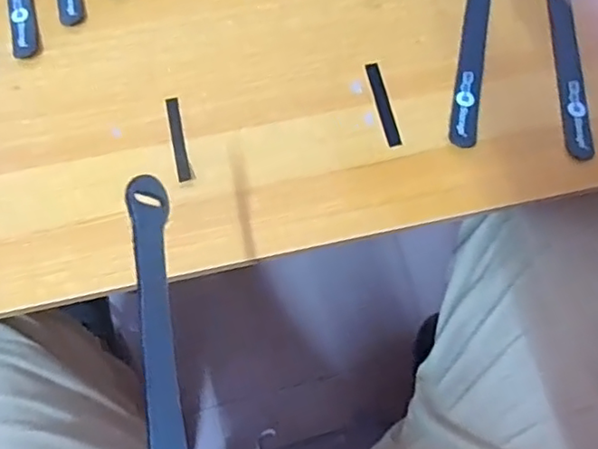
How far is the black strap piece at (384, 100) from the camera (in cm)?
44.0
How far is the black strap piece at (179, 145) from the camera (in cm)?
42.7
